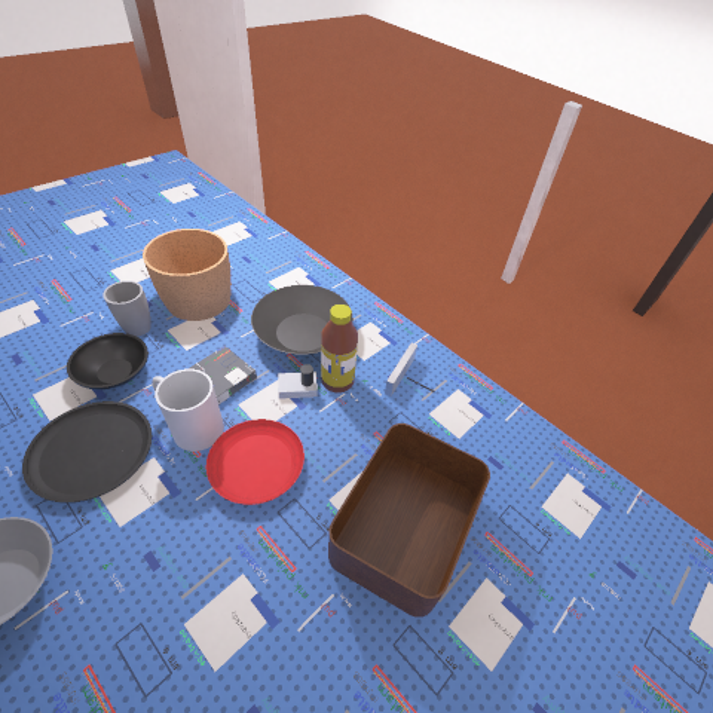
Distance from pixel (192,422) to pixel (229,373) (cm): 14
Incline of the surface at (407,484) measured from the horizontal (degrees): 0
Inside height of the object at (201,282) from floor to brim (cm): 11
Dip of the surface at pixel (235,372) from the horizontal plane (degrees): 1
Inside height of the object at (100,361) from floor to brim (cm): 3
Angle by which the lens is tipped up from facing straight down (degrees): 42
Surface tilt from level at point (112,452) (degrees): 0
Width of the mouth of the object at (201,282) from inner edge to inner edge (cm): 13
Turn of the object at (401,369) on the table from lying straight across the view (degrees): 62
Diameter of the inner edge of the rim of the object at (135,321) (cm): 5
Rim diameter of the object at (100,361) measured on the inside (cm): 11
